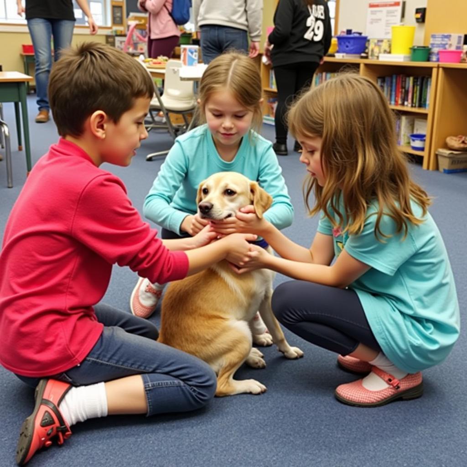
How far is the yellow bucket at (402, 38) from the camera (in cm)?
498.0
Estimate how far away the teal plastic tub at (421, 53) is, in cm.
478.9
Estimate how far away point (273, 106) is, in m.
7.20
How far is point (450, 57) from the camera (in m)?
4.48
